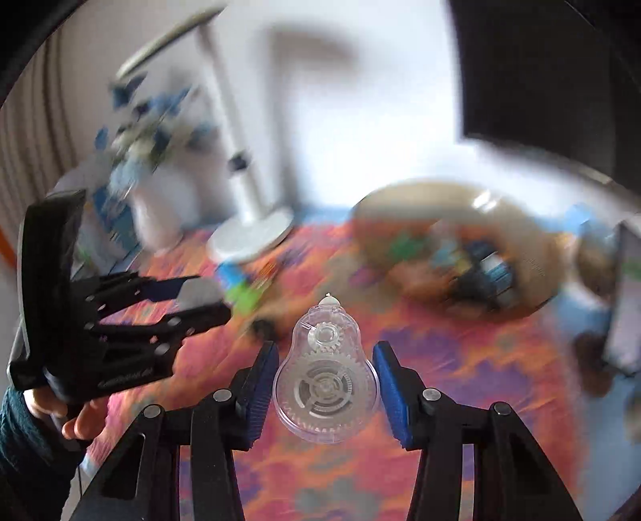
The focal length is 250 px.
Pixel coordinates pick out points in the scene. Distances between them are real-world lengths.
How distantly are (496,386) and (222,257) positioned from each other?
406 millimetres

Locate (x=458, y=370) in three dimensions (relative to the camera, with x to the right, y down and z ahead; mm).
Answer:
(124, 80, 192)

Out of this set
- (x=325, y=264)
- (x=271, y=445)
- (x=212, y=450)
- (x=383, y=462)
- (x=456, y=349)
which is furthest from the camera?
(x=325, y=264)

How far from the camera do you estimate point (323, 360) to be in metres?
0.108

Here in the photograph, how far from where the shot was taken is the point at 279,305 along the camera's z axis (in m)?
0.290

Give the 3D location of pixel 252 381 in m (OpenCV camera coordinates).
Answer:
(-0.027, 0.037, 0.085)

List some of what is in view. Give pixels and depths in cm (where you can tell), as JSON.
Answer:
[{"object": "adapter", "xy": [200, 295], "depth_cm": 14.7}, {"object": "clear tape dispenser", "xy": [325, 377]}, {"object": "lamp", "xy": [250, 237], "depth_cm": 39.3}, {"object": "basket", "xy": [461, 257], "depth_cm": 27.0}]

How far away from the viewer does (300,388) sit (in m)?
0.103

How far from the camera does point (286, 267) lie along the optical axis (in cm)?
34.0

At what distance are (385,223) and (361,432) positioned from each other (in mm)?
266

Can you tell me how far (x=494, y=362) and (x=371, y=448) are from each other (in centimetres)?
14.0

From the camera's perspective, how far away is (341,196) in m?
0.468

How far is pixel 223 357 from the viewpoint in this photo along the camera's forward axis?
0.802 ft

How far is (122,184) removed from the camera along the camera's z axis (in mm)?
316

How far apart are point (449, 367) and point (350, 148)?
1.257 ft

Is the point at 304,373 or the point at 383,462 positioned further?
the point at 383,462

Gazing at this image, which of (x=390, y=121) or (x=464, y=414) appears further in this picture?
(x=390, y=121)

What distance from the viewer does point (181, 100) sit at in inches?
13.05
